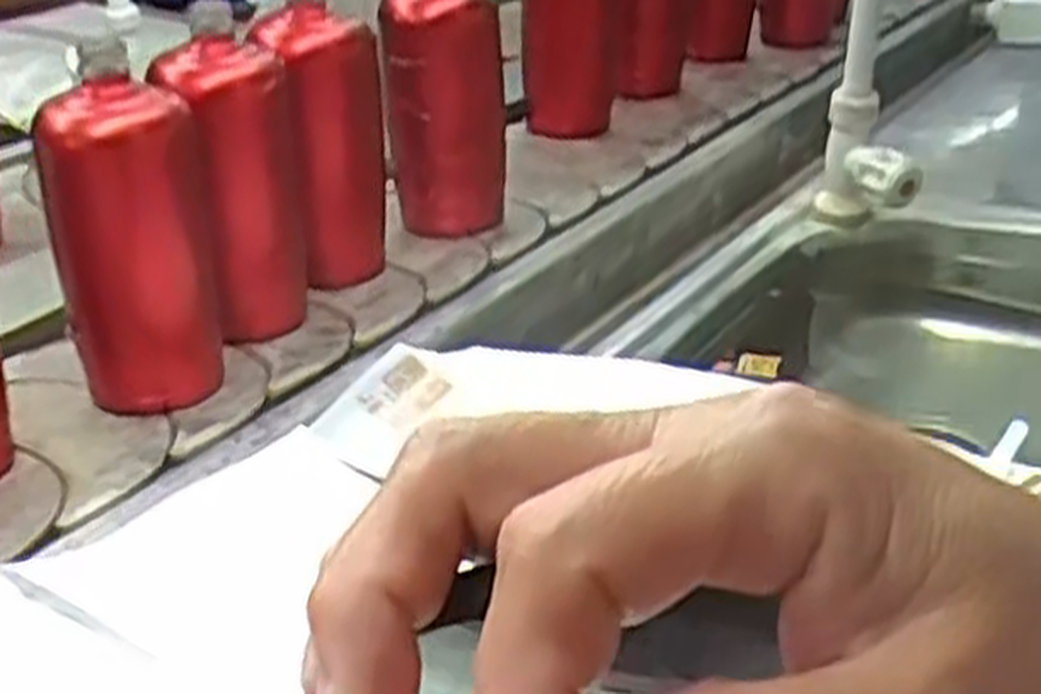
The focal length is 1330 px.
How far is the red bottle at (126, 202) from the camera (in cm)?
73.7
